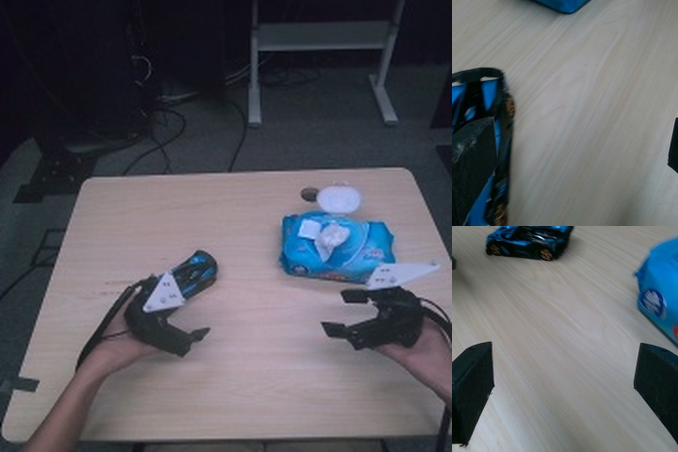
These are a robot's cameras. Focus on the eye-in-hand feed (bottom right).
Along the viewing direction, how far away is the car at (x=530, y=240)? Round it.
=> Around 0.30 m.
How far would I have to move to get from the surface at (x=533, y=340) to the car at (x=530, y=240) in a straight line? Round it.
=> Around 0.17 m.
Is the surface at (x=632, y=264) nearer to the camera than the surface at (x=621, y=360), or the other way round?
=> The surface at (x=621, y=360).
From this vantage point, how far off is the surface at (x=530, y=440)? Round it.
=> Around 0.17 m.
